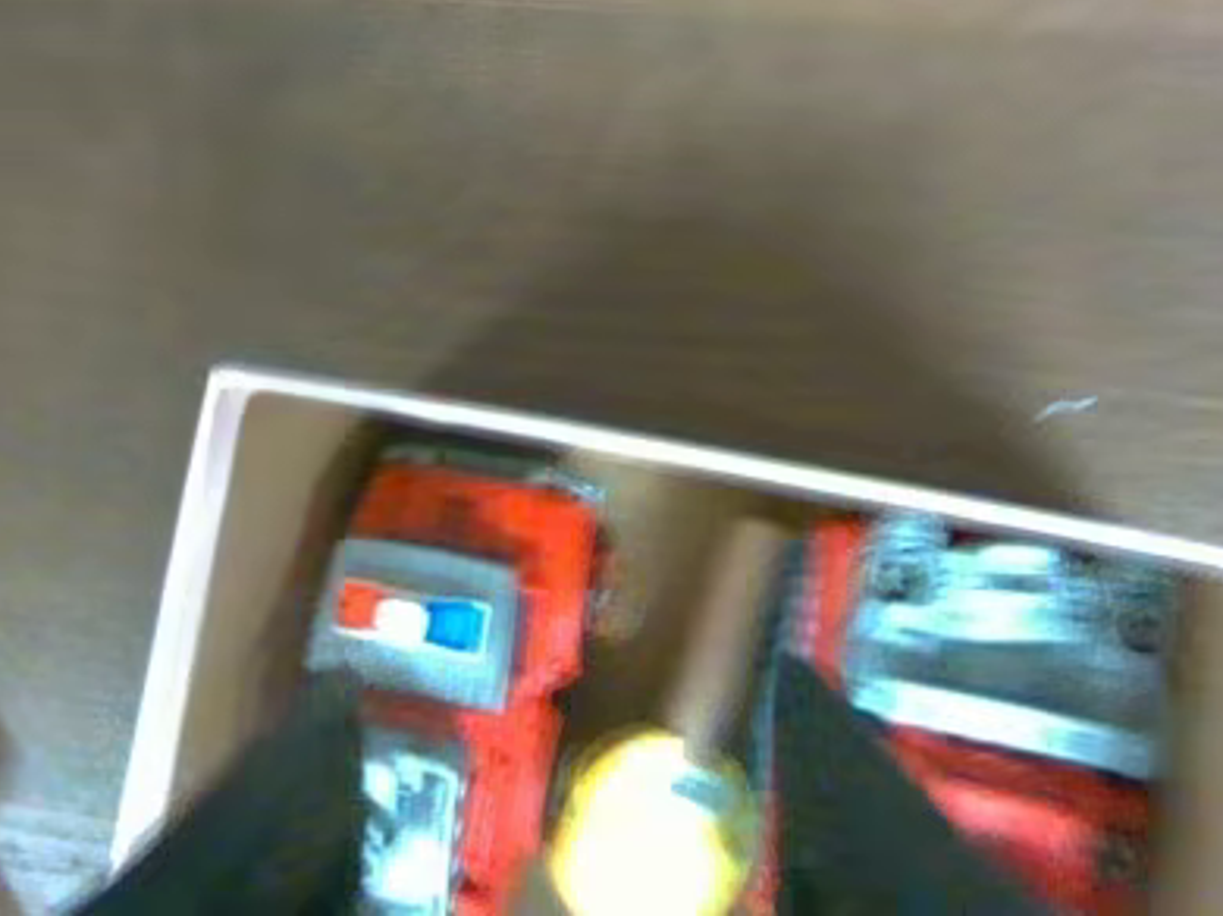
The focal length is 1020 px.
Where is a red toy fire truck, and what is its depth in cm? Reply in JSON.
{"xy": [453, 616], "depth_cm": 20.1}
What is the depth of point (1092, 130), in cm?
25.6
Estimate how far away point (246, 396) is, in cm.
18.5
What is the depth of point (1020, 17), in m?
0.26
